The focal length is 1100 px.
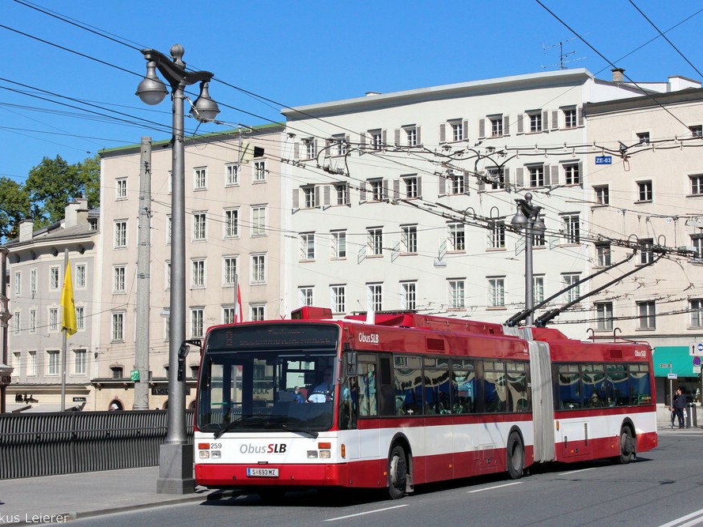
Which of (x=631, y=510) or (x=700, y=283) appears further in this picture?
(x=700, y=283)

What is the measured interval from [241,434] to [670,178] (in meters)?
43.4

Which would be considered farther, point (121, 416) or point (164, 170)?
point (164, 170)

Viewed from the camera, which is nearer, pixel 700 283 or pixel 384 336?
pixel 384 336

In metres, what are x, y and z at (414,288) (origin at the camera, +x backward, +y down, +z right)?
(-62.23, 1.43, 3.57)

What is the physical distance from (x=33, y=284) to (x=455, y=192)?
3264cm

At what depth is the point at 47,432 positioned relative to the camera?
2147 cm

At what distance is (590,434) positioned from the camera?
25014mm

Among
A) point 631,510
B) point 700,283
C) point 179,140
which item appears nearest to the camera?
point 631,510

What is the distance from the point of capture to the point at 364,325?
16.9m

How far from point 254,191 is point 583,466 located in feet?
144

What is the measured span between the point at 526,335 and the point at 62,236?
5648 cm

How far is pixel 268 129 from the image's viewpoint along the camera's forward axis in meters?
67.1

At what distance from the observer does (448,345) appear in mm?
19661

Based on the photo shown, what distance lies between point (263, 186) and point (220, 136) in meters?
4.49

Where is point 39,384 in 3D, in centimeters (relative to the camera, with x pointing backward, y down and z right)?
(-7432, 816, -2100)

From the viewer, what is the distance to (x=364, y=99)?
63.5m

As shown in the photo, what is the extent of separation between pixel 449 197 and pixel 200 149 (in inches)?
682

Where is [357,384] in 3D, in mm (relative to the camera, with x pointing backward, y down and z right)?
(-16453, 1804, 94)

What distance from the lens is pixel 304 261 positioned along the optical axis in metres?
66.3

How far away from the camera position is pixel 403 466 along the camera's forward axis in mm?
17565

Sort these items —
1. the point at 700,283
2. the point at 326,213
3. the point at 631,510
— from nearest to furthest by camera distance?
1. the point at 631,510
2. the point at 700,283
3. the point at 326,213

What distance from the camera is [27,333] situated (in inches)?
3017
